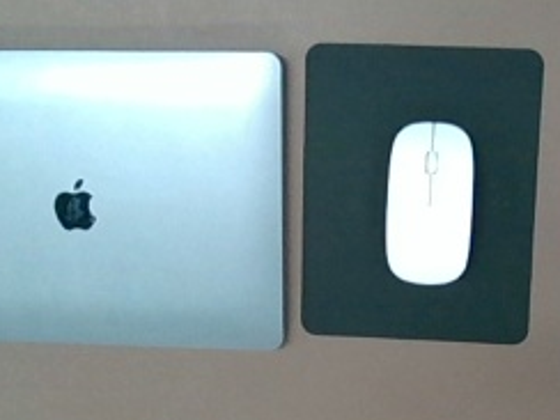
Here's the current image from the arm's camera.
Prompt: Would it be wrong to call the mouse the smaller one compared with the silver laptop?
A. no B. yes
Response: A. no

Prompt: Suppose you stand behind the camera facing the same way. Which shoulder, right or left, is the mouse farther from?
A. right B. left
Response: B. left

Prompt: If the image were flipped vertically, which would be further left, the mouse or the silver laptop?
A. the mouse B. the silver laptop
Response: B. the silver laptop

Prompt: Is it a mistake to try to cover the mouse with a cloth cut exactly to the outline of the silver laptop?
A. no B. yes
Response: A. no

